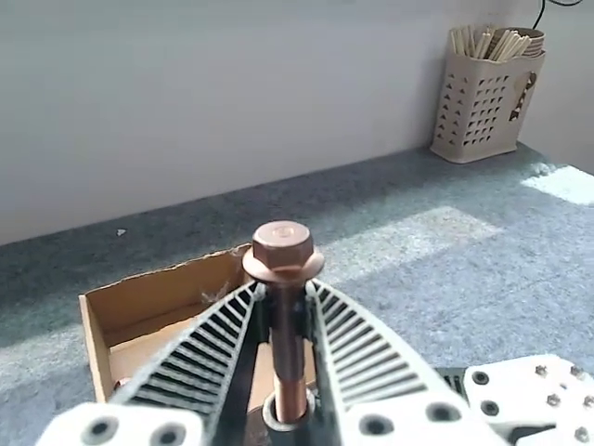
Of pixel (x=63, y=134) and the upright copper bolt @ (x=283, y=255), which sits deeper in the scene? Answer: Pixel (x=63, y=134), it's more distant.
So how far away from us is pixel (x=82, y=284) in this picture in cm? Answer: About 40.7 centimetres from the camera.
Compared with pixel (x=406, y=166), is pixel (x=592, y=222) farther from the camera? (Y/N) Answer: N.
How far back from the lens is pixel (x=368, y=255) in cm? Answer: Roughly 45.9 centimetres.
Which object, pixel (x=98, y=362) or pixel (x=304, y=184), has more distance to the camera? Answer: Pixel (x=304, y=184) is farther.
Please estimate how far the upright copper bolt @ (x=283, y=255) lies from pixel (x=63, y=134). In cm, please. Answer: Just about 41.2 centimetres.
